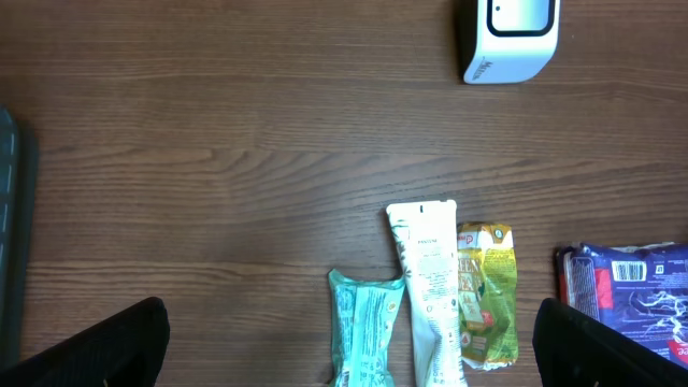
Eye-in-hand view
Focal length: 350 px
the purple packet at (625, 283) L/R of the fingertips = Right.
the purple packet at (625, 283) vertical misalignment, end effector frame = Down 0.153 m.
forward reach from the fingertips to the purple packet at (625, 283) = 0.194 m.
